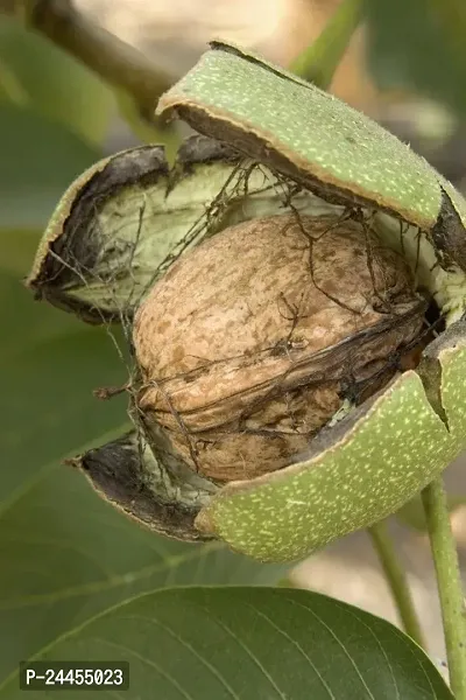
Input: Of the husk segment at pixel (147, 223) and point (107, 69), which lies nearer to the camera?
Output: Pretty sure it's the husk segment at pixel (147, 223).
Input: Estimate how far from the lens the walnut shell at pixel (269, 338) is.
Output: I'd say 152 mm.
Input: What is the distance between the camera and point (380, 361)?
Output: The camera is 153 mm from point (380, 361).
Input: Any idea how far the stem attached to husk at pixel (396, 581) is from the husk segment at pixel (147, 223)?
Output: My estimate is 70 mm.
Input: How far away from the viewer does the stem attached to husk at pixel (396, 581) sit?
Output: 206 mm from the camera.
Input: Quick one: depth of point (101, 358)?
Output: About 206 mm from the camera.
